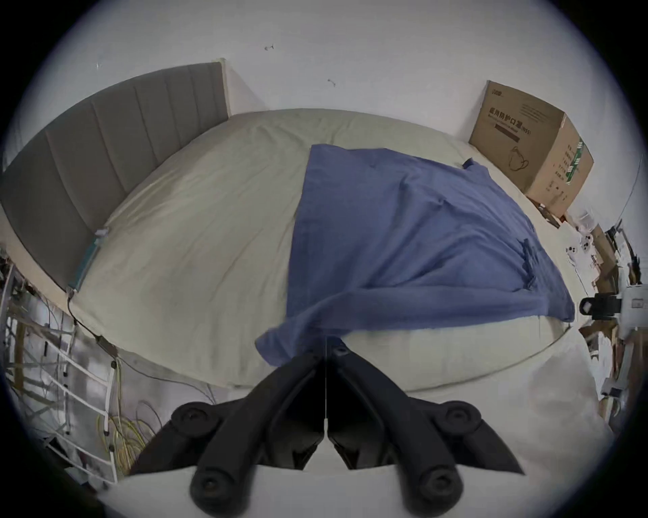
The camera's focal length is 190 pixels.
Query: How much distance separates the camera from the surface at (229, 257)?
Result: Around 22.4 centimetres.
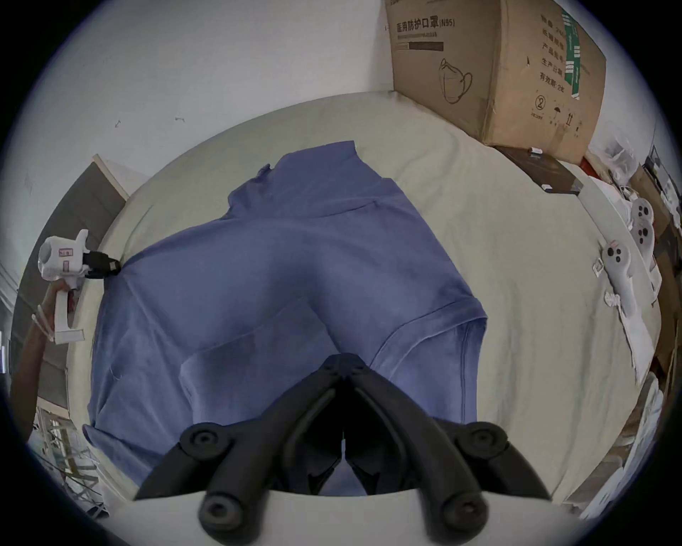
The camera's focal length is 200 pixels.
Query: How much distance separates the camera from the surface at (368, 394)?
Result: Around 7.0 centimetres.
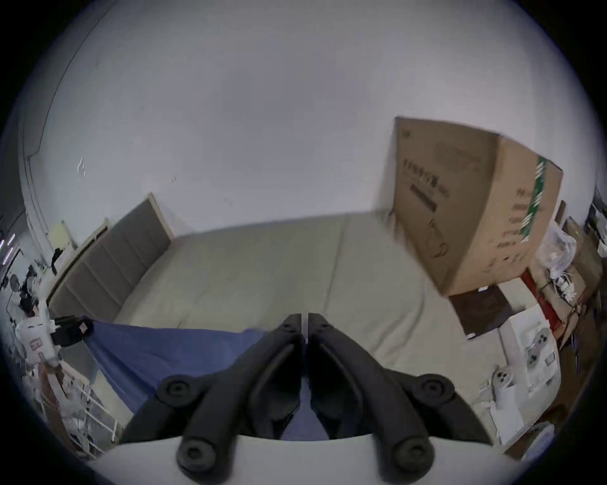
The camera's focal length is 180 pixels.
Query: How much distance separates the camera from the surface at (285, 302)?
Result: Around 55.9 centimetres.
